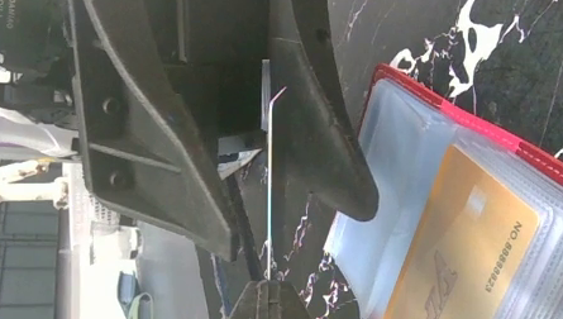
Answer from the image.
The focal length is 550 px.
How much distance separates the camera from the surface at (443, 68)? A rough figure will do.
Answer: approximately 230 millimetres
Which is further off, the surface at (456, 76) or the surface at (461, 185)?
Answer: the surface at (456, 76)
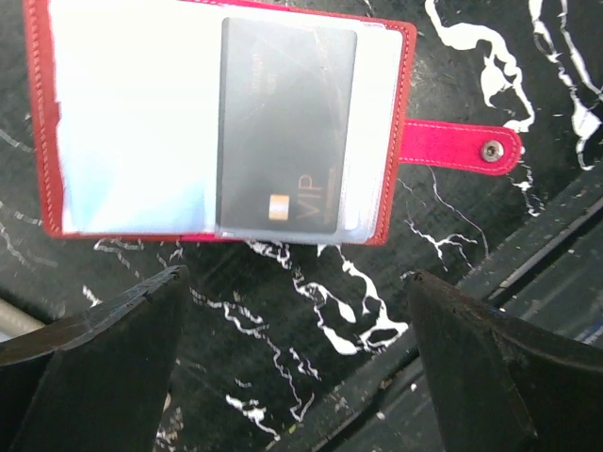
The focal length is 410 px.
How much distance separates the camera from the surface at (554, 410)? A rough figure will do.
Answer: approximately 64 millimetres
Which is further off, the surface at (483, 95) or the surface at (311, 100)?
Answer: the surface at (483, 95)
